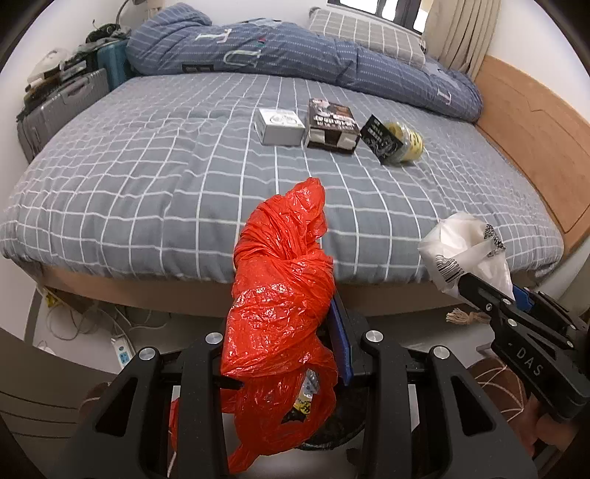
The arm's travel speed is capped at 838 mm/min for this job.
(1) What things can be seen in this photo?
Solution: A bed with bedding, boxes, a yellowish can-like container, plastic bags, a suitcase, a power strip, a curtain and parts of a gripper.
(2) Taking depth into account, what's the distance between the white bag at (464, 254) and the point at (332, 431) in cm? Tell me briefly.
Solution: approx 44.1 cm
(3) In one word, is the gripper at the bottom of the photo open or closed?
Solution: Open
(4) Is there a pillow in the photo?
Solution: Yes, there is.
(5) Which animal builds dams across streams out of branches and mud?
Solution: The beaver builds dams out of branches and mud.
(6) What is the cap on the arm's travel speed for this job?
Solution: The arm's travel speed is capped at 838 mm/min.
